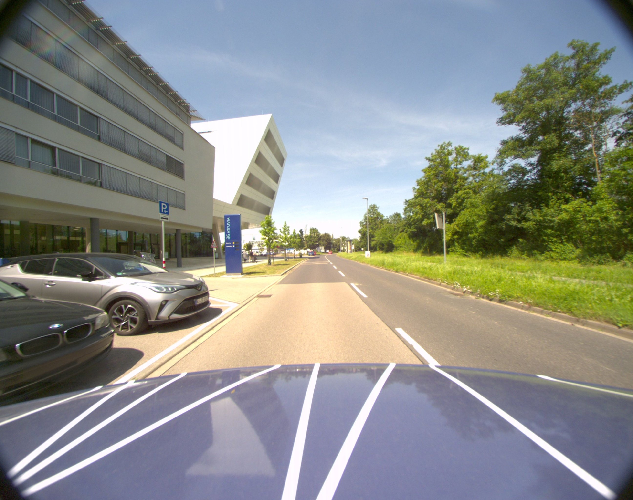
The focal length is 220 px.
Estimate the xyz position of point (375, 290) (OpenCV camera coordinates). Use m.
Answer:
(2.31, 1.54, 8.93)

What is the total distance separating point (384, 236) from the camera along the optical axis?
193 ft

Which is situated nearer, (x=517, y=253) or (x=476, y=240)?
(x=517, y=253)

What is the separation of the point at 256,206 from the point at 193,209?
20120 millimetres

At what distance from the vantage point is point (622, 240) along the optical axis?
13.3 metres

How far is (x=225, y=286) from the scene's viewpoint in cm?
1069

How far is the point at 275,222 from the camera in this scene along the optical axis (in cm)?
2231

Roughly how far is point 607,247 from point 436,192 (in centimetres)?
2265

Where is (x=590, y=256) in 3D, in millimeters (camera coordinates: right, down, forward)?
(18281, 301, 14917)

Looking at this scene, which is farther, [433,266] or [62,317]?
[433,266]

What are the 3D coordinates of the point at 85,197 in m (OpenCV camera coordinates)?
(-15.29, -3.62, 14.66)

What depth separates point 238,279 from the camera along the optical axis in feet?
42.5

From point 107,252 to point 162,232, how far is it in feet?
36.0

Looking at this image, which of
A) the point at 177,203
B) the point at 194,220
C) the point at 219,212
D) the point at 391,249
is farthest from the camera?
the point at 391,249

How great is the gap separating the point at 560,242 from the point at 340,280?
18.9 meters

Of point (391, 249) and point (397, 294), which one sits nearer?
point (397, 294)

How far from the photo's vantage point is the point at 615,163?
12970mm

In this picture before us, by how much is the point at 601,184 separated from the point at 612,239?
3.45 meters

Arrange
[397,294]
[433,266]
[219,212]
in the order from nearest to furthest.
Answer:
[397,294], [433,266], [219,212]

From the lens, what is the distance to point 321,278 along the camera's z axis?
12.6 metres

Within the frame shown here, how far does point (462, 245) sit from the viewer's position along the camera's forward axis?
2895 cm

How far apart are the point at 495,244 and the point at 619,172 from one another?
11.5 metres

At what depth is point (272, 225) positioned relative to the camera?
880 inches
